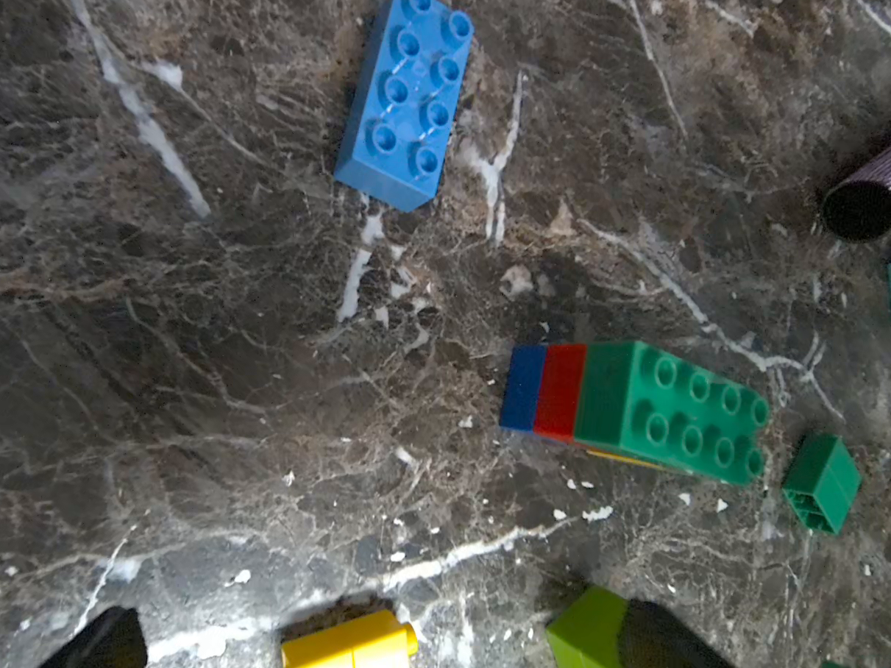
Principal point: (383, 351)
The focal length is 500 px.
### Relative to the camera, where is the purple microphone? Axes are x right, y down, z forward; units are centimetres.
[28.1, -8.0, 26.9]

